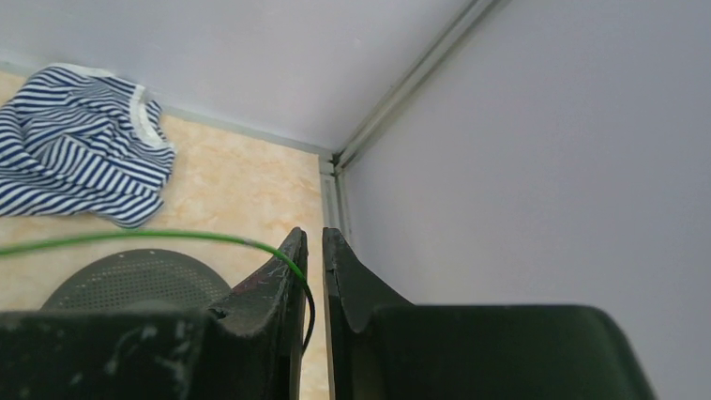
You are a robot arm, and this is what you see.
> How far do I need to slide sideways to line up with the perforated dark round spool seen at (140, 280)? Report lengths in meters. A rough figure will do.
0.19 left
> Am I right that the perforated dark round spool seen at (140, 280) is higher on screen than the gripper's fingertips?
no
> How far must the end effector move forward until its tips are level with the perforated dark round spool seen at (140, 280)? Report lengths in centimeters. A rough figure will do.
10
